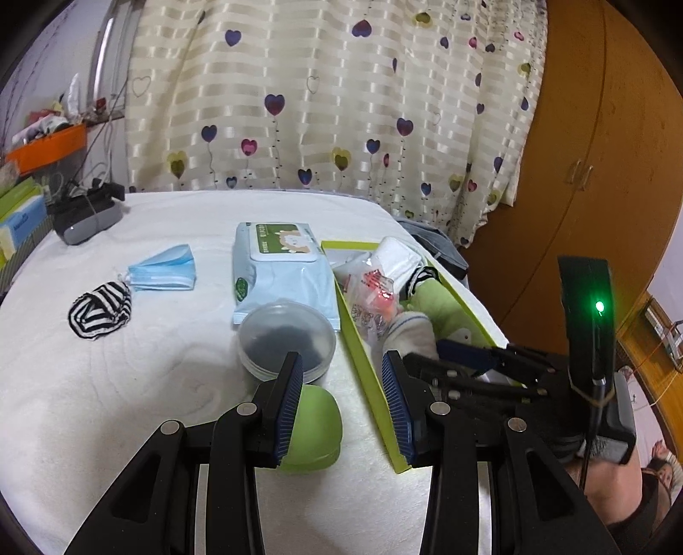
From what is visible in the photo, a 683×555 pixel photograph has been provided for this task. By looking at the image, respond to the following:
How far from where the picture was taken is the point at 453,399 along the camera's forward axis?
122mm

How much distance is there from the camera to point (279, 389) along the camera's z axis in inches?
3.50

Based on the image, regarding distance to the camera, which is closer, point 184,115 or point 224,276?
point 224,276

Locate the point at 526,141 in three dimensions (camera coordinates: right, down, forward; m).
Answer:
(0.728, -0.579, 0.713)

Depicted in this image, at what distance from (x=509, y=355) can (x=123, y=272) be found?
433mm

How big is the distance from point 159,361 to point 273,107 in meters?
0.68

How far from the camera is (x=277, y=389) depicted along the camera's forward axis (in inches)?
3.53

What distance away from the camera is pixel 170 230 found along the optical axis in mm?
347

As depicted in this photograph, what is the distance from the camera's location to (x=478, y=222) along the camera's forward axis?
0.93 meters

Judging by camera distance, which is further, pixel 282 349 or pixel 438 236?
pixel 438 236

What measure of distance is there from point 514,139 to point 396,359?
1047 mm

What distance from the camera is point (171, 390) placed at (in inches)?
6.83

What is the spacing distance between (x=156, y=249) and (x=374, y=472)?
0.38 meters

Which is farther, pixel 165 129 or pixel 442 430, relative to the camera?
pixel 165 129

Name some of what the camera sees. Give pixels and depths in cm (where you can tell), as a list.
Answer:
- green cup (314, 427): 13.0 cm
- striped sock (100, 310)
- blue face mask (164, 271): 24.2 cm
- wooden wardrobe (598, 171)
- dark case (86, 214)
- wipes pack (278, 265): 22.3 cm

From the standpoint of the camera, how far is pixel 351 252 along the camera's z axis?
1.175 ft

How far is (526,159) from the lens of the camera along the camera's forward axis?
29.11 inches

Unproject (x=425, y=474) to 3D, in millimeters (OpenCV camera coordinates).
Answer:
(67, 147, 163)
